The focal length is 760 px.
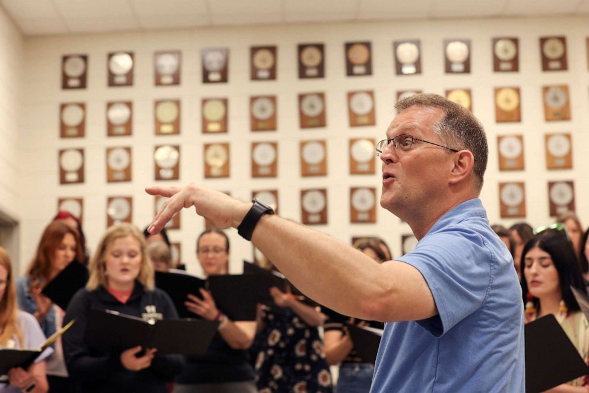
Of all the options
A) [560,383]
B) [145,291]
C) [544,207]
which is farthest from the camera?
[544,207]

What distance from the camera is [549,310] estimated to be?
3670mm

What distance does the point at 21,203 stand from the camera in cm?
727

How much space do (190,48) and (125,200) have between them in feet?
5.30

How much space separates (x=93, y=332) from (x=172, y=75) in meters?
4.12

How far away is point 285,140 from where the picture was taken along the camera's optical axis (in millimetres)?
7266

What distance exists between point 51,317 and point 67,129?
3.20 meters

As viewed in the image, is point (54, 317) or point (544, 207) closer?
point (54, 317)

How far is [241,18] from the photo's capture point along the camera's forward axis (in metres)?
7.34

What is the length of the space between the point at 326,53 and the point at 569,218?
9.49 feet

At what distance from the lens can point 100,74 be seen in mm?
7508

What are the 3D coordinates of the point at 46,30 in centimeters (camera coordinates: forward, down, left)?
(746, -162, 242)

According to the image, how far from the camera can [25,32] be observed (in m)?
7.47

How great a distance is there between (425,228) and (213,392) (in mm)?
2941

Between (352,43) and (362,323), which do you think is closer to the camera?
(362,323)

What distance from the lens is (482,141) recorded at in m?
1.85

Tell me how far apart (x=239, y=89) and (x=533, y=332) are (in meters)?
4.91

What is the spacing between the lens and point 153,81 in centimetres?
746

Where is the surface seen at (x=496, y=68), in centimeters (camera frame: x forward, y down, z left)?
(734, -123, -194)

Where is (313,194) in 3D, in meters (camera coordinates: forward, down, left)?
(7.15, -0.02, -0.17)

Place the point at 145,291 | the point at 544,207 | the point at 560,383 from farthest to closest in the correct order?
the point at 544,207, the point at 145,291, the point at 560,383

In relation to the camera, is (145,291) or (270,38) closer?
(145,291)

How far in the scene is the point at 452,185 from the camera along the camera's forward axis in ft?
5.75
